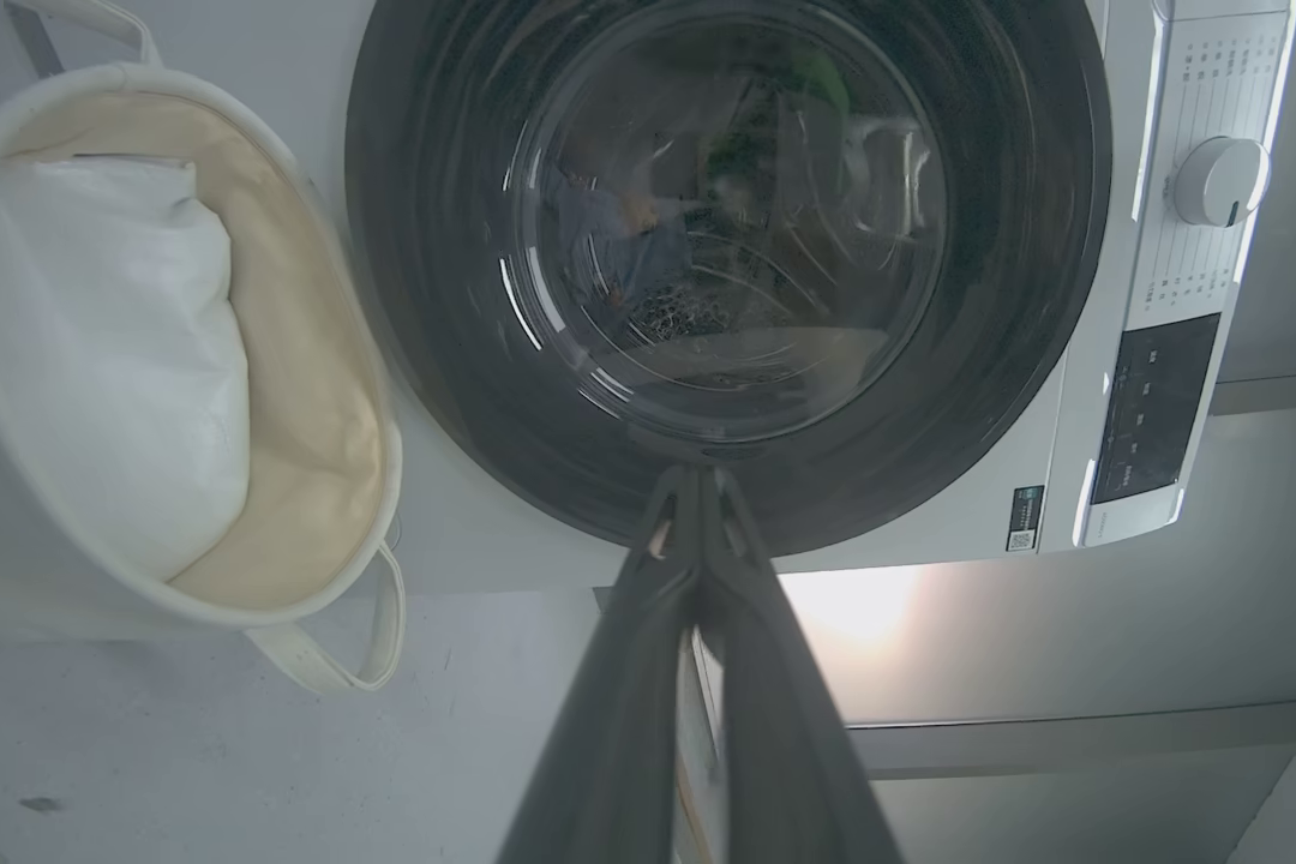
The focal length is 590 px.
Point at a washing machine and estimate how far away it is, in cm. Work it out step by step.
Pixel: (813, 244)
Edges: (369, 294), (1236, 294)
Span in pixels = 1236 − 369 = 867 px
True span ≈ 62.7 cm
Distance = focal length × true span ÷ span in pixels = 590 × 62.7 ÷ 867 = 42.7 cm
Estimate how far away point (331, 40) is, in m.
0.372
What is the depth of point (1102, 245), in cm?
37.3
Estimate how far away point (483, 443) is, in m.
0.470
